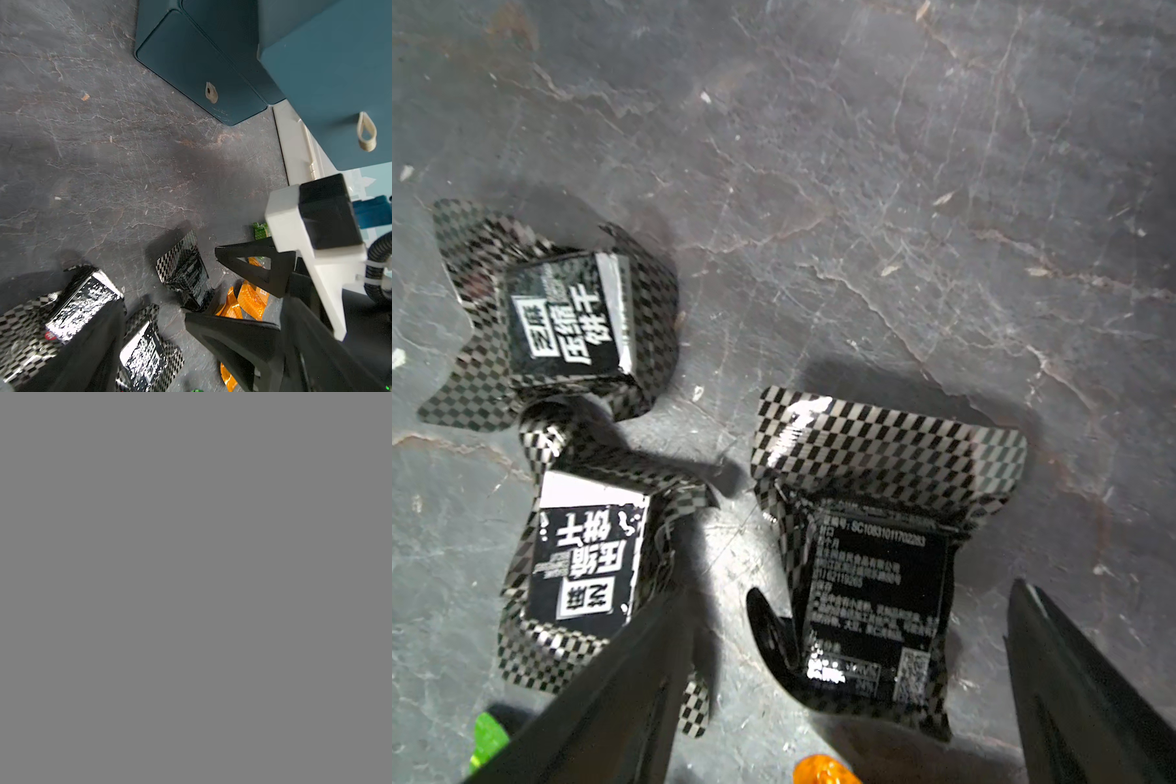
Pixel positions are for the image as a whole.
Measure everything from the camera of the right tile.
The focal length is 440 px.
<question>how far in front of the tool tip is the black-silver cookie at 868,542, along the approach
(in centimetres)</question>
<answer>2.0 cm</answer>
